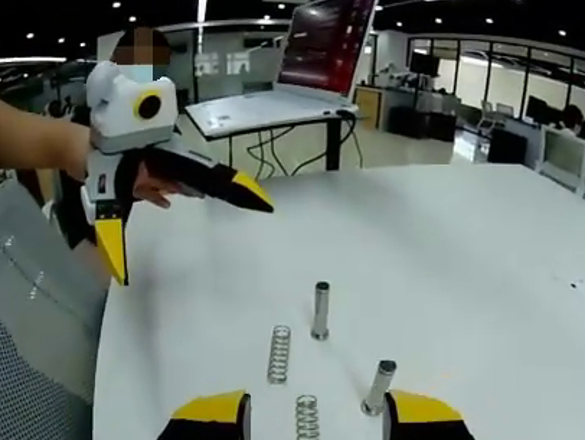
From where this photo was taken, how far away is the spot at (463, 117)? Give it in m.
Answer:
4.997 metres
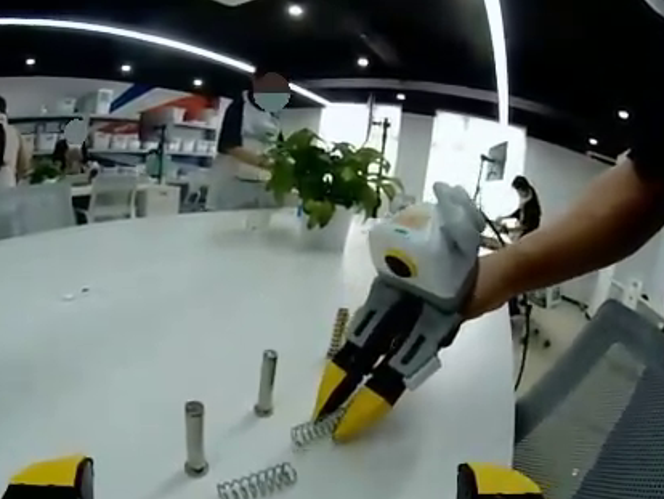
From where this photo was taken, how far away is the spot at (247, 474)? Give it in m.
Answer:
0.184 metres
